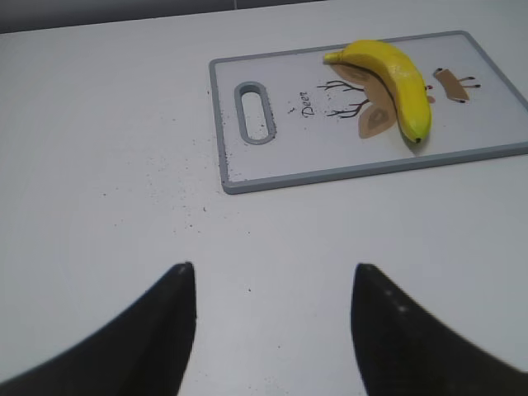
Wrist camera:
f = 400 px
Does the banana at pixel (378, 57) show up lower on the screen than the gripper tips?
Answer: no
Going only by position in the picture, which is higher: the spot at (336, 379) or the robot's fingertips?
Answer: the robot's fingertips
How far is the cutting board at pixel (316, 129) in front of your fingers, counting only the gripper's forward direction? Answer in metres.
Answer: 0.357 metres
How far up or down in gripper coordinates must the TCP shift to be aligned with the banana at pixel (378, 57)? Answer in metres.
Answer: 0.047 metres up
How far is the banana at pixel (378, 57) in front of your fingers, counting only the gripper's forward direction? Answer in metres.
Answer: 0.411 metres
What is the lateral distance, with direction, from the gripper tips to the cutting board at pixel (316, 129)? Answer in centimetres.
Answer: 5.4 centimetres right
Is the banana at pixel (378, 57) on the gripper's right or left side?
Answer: right
